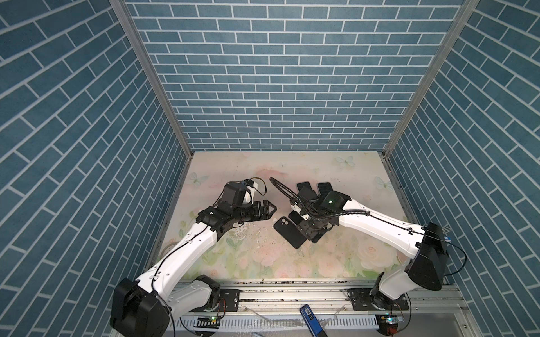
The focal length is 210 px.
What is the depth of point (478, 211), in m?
0.694
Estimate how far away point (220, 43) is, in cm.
81.8
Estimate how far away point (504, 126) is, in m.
0.612
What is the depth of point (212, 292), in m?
0.641
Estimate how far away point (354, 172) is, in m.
1.167
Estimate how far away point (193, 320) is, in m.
0.716
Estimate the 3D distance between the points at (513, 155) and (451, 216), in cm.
30.7
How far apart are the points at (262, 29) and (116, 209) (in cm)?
83.1
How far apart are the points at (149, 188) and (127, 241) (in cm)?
22.4
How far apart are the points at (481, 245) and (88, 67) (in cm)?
134.9
